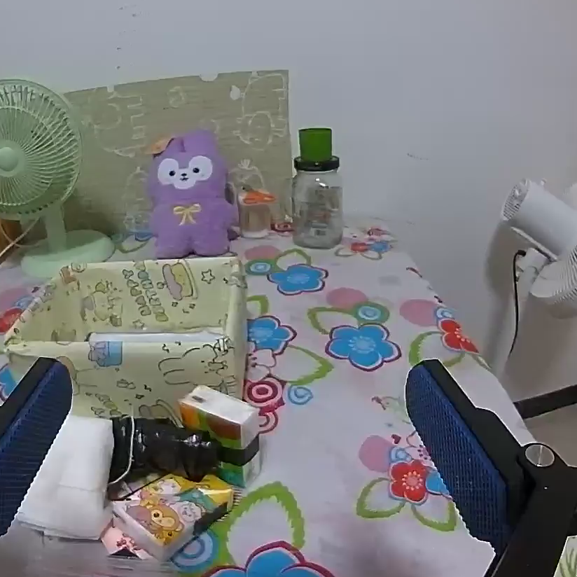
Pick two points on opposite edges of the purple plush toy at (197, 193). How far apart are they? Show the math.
Actual size ≈ 12.6 cm
Endpoints: (149, 196), (225, 192)
Apparent size = √((225 − 149)² + (196 − 192)²) = 76 px
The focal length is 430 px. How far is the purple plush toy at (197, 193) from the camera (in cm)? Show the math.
Distance from the camera = focal length × actual size ÷ apparent size = 430 × 12.6 ÷ 76 = 71.3 cm
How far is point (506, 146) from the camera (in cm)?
76.0
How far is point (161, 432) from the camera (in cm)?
27.9
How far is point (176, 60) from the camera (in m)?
0.717
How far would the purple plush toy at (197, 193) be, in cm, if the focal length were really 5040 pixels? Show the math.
Distance from the camera = focal length × actual size ÷ apparent size = 5040 × 12.6 ÷ 76 = 835.6 cm
